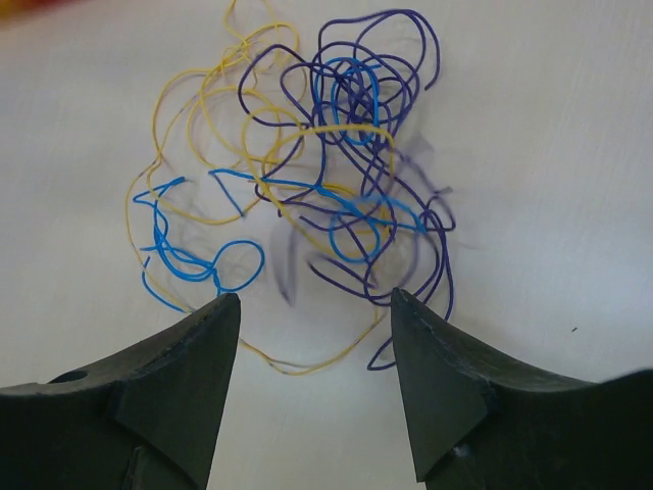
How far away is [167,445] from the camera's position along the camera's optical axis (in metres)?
0.083

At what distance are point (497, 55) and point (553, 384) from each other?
0.213 metres

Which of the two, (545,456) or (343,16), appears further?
(343,16)

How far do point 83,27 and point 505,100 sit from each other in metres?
0.350

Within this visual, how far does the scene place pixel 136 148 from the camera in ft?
1.009

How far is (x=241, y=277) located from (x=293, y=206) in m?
0.058

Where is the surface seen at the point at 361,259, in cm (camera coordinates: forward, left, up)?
(23.7, -2.0, -0.7)

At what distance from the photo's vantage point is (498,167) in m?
0.217

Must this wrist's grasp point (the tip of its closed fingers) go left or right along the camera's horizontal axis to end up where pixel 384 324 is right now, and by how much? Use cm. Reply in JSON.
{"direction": "right", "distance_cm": 3.7}

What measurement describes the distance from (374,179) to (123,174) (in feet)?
0.652

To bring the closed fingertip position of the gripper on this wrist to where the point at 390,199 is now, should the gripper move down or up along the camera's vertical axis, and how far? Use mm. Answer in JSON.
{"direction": "up", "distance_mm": 47}

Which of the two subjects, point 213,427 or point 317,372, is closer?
point 213,427

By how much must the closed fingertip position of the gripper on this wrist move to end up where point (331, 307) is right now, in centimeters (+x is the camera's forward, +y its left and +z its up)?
(9.2, -0.7, -1.6)

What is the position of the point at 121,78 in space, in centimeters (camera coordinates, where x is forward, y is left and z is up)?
(32.1, 16.6, 13.7)

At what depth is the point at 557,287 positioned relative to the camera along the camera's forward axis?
201 millimetres

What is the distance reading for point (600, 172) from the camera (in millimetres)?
200

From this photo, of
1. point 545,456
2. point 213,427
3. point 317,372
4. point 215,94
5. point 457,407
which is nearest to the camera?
point 545,456

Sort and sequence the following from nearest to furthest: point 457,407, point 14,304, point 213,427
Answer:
point 457,407 < point 213,427 < point 14,304

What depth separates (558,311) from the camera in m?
0.200

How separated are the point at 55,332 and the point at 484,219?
1.071ft

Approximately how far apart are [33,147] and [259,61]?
0.227m

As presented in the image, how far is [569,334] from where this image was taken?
0.197 m

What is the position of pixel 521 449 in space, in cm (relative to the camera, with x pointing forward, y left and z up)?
(5.5, -2.7, -2.8)

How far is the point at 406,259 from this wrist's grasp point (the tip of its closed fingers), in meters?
0.094

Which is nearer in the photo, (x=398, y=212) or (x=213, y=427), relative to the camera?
(x=213, y=427)

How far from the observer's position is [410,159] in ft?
0.766

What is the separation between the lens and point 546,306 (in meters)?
0.202
